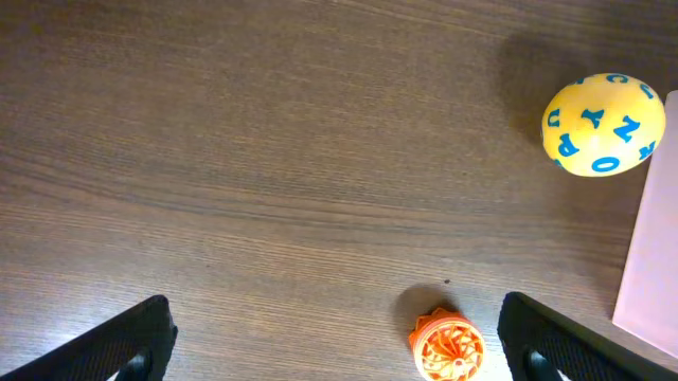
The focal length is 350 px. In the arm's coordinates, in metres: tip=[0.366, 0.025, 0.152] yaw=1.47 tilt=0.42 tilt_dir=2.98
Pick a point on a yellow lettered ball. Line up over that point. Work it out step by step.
Yellow lettered ball: pixel (604, 122)
Going straight down, the gripper lands at: (332, 227)
Error right in the picture ≈ 0.159 m
Error up in the picture ≈ 0.072 m
Picture right, in the arm's axes = (cos(yaw), sin(yaw)) = (cos(1.47), sin(1.47)) = (0.101, 0.995)
Picture up, in the arm's axes = (-sin(yaw), cos(yaw)) = (-0.995, 0.101)
Move = error right × picture right + error up × picture up = 0.159 × (0.101, 0.995) + 0.072 × (-0.995, 0.101) = (-0.056, 0.165) m
New position = tip + move = (0.366, 0.025) + (-0.056, 0.165) = (0.310, 0.190) m
Distance to move = √((-0.056)² + 0.165²) = 0.174 m
Already lined up (within 0.02 m)? 0.174 ≥ 0.02, so no
